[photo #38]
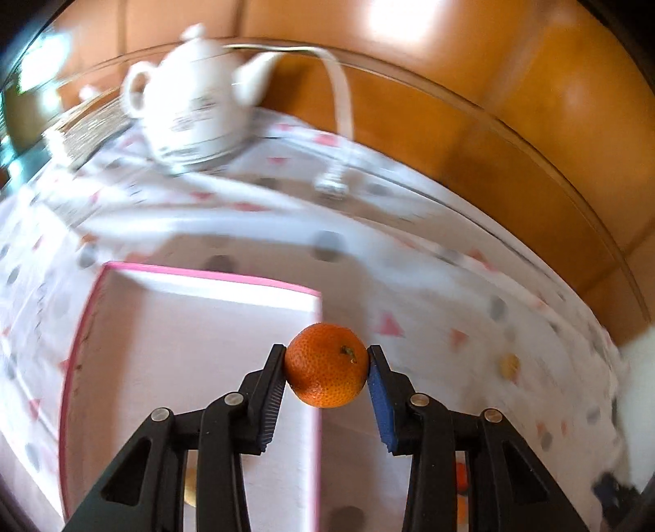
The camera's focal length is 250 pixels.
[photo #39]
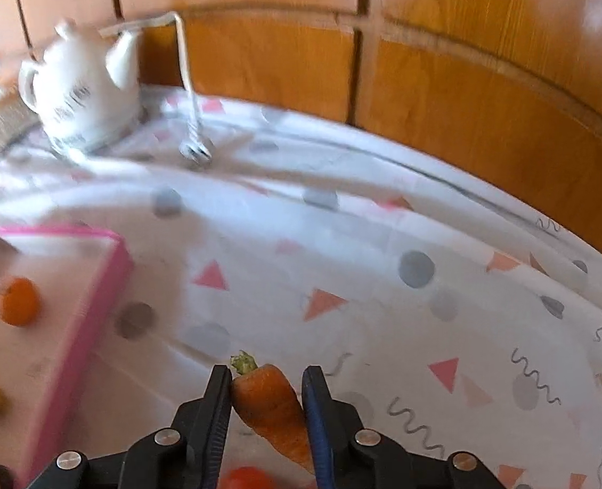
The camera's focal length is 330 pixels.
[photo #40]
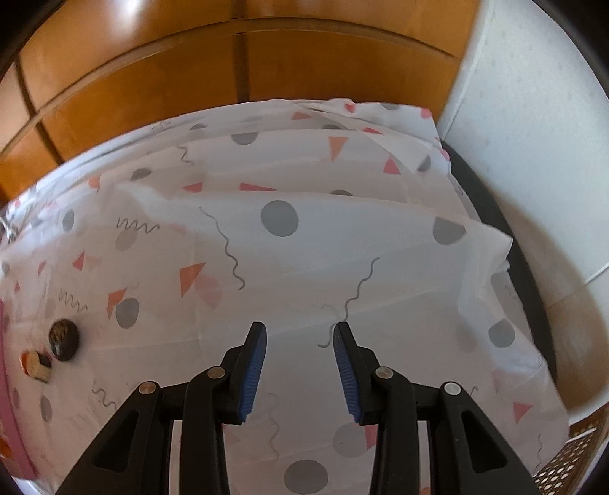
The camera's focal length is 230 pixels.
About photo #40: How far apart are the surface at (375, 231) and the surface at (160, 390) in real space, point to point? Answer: 170 mm
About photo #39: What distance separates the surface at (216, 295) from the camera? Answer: 230 mm
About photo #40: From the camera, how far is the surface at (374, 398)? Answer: 66 mm
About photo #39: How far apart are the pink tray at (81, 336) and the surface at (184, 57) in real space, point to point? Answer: 281 mm
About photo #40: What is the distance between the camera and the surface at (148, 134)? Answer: 269 mm
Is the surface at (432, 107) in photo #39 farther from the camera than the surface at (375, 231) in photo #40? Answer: yes
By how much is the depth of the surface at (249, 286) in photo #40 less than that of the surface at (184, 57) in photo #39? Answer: 97 mm
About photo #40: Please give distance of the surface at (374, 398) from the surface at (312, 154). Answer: 248 mm
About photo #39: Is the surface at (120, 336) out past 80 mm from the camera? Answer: yes
